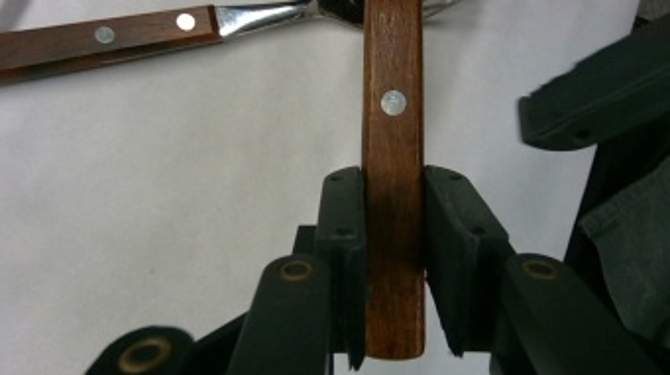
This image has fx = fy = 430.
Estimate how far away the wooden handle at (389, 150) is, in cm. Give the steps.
Physical size ≈ 1.3 cm
Edge pixels: (362, 150), (423, 150)
Size in pixels = 423 - 362 = 61 px
Depth = focal length * physical size / size in pixels = 430 * 1.3 / 61 = 9.2 cm
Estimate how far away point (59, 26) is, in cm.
14.2
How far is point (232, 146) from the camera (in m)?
0.156
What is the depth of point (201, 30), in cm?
15.0
